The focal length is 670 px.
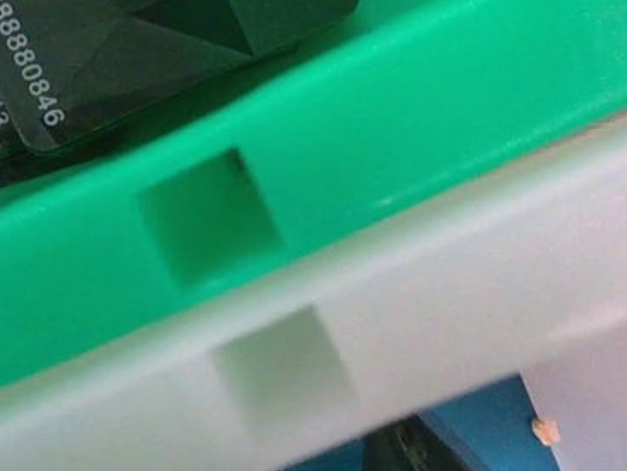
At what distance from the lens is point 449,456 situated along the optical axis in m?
0.078

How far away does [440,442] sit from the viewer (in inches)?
3.22

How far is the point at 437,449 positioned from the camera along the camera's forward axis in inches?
3.11

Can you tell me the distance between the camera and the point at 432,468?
0.245ft
